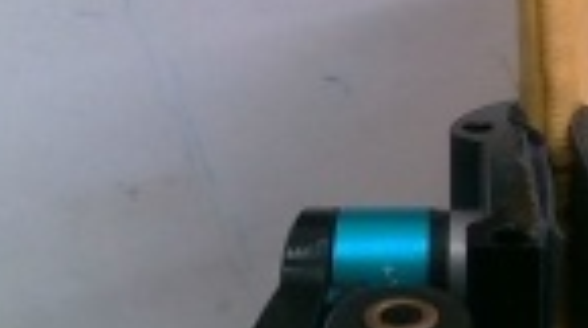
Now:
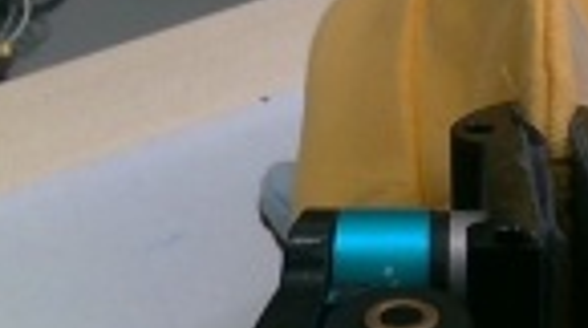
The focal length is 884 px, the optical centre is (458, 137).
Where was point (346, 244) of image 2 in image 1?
on the gripper
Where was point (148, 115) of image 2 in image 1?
out of view
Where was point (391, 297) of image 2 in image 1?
on the gripper
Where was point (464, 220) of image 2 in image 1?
on the gripper
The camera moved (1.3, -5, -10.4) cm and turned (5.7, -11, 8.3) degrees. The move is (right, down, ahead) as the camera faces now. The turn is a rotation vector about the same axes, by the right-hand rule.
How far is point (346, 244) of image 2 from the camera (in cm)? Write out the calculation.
In image 1: it moves with the camera, so can't triangulate
Depth ~ 8.5 cm
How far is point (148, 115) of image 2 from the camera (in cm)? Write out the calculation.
In image 1: out of view, so can't triangulate
Depth ~ 37.6 cm
